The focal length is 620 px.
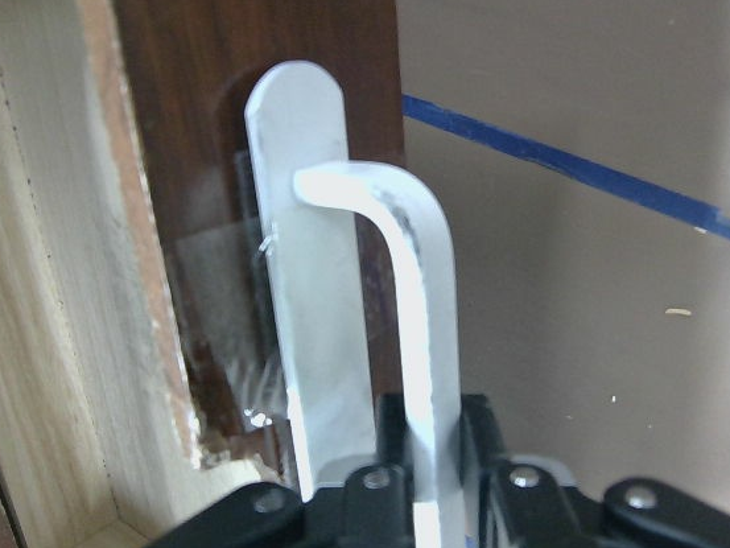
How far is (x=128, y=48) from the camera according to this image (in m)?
0.110

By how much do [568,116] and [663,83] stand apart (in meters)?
0.038

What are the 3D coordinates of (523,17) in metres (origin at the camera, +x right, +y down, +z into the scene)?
(0.064, -0.103, 0.247)

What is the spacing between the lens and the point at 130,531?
37.2cm

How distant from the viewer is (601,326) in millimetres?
266

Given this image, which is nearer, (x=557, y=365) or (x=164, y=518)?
(x=557, y=365)

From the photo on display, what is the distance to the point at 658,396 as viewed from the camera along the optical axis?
0.847 ft

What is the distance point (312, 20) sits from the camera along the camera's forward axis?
0.131 metres

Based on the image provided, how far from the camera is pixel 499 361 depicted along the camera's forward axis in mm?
309

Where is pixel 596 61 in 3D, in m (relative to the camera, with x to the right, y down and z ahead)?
(0.088, -0.081, 0.233)

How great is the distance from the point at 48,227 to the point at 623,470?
0.308 meters

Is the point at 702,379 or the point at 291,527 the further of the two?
the point at 702,379

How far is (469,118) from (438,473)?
0.185 m

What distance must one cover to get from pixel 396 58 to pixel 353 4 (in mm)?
19

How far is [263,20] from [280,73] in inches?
0.43

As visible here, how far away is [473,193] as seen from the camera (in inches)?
11.34

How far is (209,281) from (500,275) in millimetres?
191

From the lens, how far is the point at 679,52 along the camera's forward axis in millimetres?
213

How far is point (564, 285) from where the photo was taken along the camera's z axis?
272mm

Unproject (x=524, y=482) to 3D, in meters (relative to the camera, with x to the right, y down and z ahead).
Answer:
(0.028, 0.036, 0.106)

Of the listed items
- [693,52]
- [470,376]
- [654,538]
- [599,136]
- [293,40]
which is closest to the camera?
[654,538]

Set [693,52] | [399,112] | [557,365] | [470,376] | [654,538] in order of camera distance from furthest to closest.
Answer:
1. [470,376]
2. [557,365]
3. [693,52]
4. [399,112]
5. [654,538]

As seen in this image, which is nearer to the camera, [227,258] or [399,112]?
[227,258]
